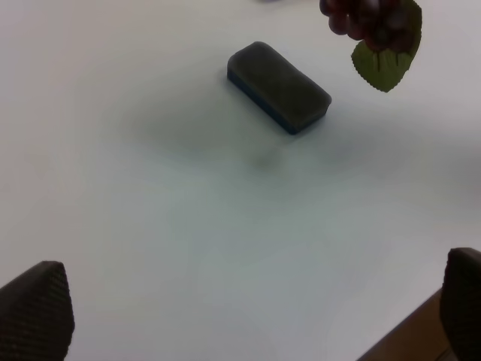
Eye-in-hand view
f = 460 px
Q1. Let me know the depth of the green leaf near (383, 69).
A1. 36.9 centimetres

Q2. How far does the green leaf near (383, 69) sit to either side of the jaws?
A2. 11.2 centimetres right

